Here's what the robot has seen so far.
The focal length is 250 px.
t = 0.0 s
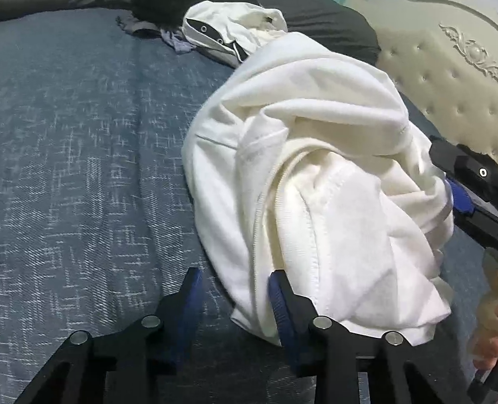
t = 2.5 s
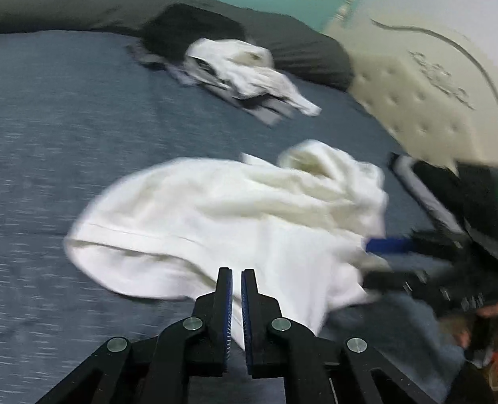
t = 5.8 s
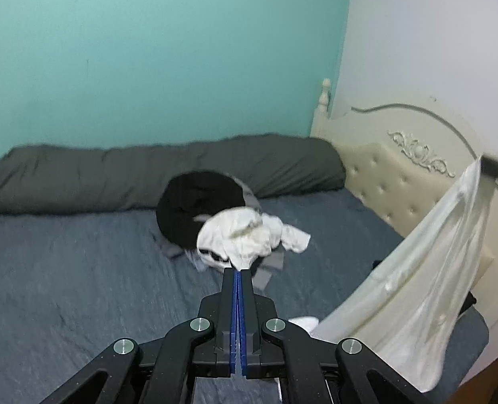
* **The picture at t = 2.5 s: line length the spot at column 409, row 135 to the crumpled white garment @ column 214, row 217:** 37.9 inches
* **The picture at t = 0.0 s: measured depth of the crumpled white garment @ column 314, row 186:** 4.7 inches
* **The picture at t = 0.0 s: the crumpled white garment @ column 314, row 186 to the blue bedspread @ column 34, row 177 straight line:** 7.3 inches
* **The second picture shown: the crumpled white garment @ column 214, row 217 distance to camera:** 8.8 inches
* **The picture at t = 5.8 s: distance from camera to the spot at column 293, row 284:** 28.7 inches
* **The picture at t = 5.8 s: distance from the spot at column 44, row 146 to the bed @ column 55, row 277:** 26.6 inches
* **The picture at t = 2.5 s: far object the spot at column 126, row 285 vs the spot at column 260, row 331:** the spot at column 126, row 285
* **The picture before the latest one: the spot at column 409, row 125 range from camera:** 32.1 inches
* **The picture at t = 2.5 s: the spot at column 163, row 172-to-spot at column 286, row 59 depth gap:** 23.8 inches
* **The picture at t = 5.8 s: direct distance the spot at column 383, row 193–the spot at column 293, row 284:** 25.3 inches
